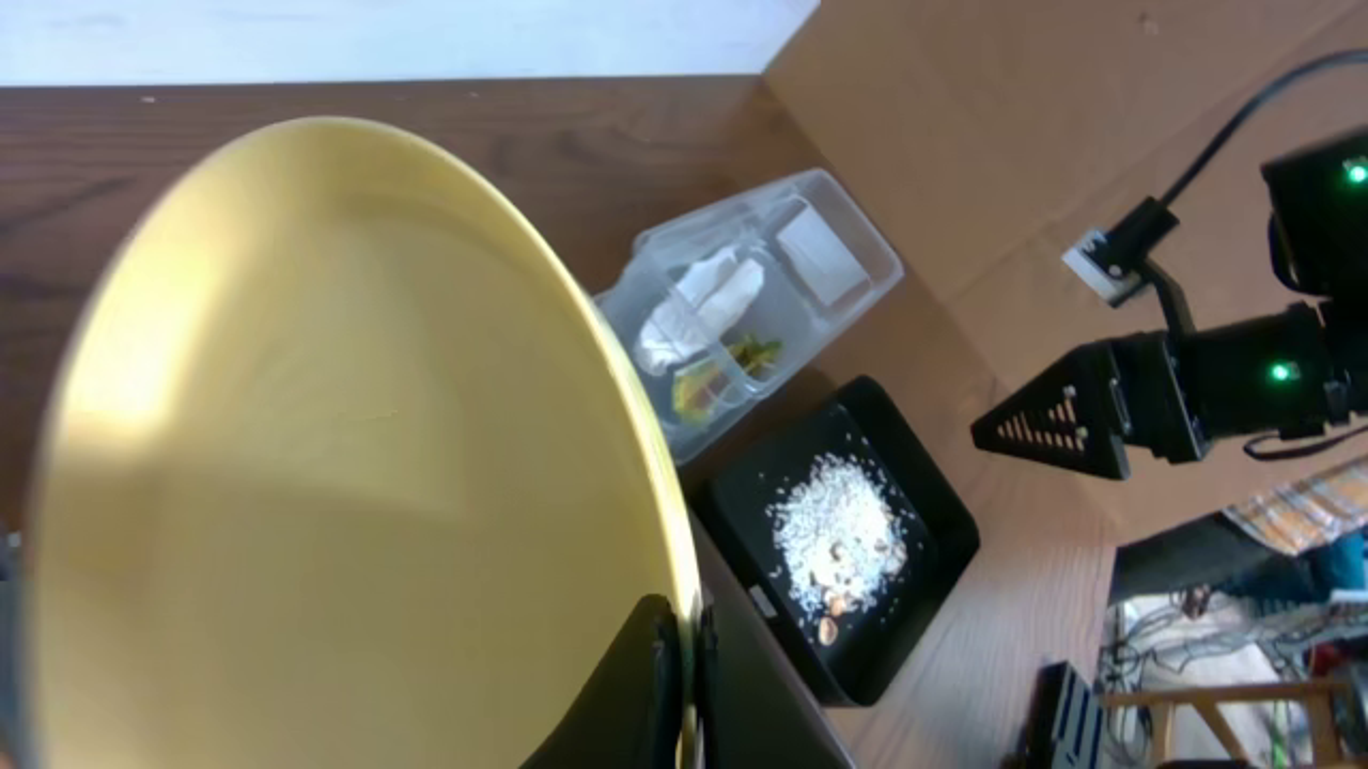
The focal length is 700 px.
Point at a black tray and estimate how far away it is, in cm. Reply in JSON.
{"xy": [858, 428], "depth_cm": 66.0}
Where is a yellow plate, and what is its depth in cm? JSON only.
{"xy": [358, 515], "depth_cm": 16.4}
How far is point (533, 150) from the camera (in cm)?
59.3
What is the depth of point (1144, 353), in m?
0.323
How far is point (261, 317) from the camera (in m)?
0.175
